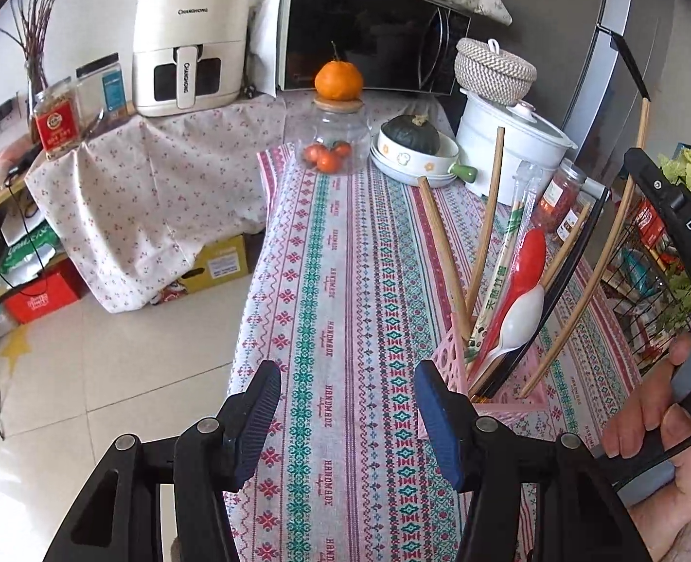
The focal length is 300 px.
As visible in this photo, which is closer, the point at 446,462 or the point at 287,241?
the point at 446,462

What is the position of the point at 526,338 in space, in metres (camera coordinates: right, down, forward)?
(0.135, 0.042, 0.190)

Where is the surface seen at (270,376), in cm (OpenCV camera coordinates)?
(-2.7, 3.4, 10.0)

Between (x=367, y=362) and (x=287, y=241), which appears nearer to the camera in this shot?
(x=367, y=362)

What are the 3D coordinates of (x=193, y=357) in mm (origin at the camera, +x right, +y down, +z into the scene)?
(-335, 166, 580)

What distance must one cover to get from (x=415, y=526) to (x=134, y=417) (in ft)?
1.919

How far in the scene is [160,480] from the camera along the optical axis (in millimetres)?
58

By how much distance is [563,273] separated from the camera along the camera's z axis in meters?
0.189

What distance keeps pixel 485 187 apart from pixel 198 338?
27.03 inches

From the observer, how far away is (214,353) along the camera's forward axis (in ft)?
1.958

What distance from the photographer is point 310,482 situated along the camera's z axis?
0.206 meters

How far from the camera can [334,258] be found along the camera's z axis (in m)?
0.371

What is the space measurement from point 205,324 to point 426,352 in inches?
20.85

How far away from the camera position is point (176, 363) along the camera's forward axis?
564mm

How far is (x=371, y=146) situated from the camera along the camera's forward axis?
519mm

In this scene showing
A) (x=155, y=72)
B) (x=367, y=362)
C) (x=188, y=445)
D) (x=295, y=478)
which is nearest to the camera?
(x=188, y=445)

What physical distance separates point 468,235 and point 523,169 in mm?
299

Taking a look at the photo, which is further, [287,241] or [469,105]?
[469,105]

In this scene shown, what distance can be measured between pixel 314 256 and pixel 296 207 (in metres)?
0.105

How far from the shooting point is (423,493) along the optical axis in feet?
0.674

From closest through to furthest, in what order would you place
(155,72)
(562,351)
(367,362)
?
(367,362) → (562,351) → (155,72)

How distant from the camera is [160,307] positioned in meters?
0.642

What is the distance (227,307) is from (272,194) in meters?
0.287
